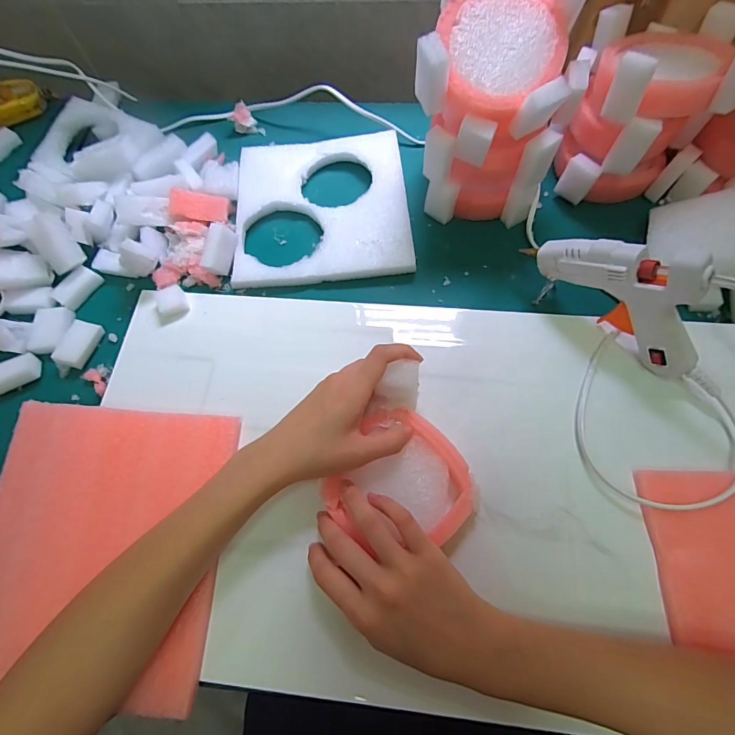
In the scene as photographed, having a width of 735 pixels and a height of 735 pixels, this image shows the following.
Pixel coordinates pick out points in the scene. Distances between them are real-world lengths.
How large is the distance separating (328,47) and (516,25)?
0.356 metres

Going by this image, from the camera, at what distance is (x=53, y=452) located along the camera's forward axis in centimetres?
31.2

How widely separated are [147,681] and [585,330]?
0.413m

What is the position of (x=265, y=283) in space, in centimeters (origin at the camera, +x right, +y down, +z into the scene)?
(-9.8, -8.1, 38.7)

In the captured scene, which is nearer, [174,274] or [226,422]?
[226,422]

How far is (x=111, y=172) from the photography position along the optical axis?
42.4 cm

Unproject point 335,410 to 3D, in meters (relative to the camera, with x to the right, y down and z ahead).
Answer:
(-0.022, 0.029, 0.272)

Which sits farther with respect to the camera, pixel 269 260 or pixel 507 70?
pixel 269 260

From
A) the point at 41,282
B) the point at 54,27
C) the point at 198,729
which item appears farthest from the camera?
the point at 198,729

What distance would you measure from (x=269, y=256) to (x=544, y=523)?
1.096 ft

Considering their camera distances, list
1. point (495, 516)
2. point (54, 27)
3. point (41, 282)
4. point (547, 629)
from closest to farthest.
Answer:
point (547, 629)
point (495, 516)
point (41, 282)
point (54, 27)

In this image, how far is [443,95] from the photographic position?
0.995ft

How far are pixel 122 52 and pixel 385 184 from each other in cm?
49.3

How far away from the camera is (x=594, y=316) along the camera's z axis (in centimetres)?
35.2

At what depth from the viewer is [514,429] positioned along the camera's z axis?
0.322 m

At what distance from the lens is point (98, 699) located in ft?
0.774

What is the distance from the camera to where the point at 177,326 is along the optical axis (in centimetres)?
37.5

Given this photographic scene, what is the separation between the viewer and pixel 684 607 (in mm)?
263

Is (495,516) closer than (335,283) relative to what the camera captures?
Yes

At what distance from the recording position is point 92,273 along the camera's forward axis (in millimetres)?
401

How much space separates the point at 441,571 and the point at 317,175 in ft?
1.345

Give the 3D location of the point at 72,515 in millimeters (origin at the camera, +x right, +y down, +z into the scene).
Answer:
(-217, 108, 296)

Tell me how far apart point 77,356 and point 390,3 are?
54.6 cm
